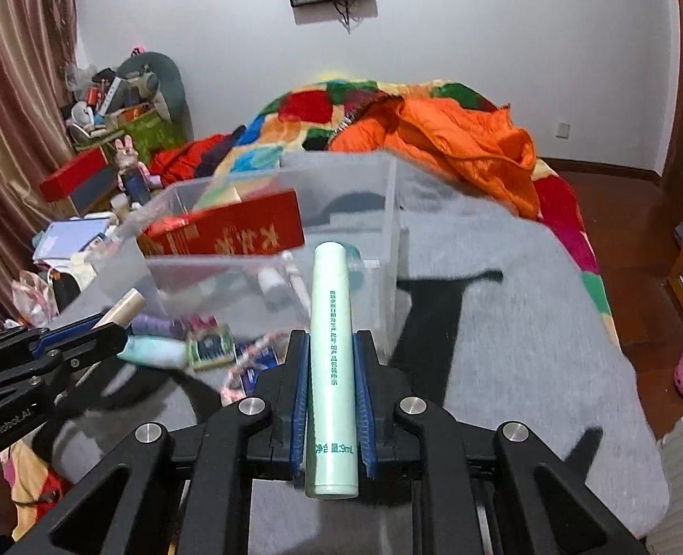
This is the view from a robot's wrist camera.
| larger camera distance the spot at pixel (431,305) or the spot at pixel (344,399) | spot at pixel (431,305) |
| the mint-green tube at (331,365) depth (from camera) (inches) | 4 |
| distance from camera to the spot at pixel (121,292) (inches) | 10 |
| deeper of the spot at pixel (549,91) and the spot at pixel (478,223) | spot at pixel (549,91) |
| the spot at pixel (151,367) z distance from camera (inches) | 9 |
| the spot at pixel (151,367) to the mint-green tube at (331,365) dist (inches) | 8 |
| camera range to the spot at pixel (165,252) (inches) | 9 |
